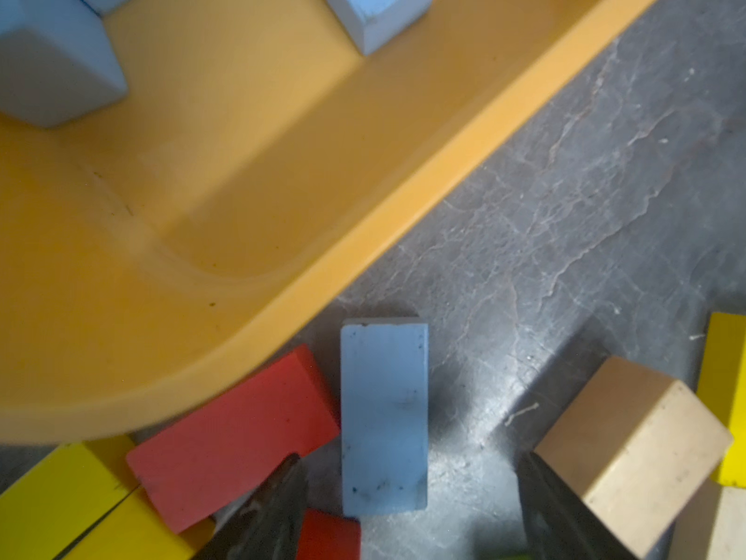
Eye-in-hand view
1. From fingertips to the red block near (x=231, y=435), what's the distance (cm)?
5.7cm.
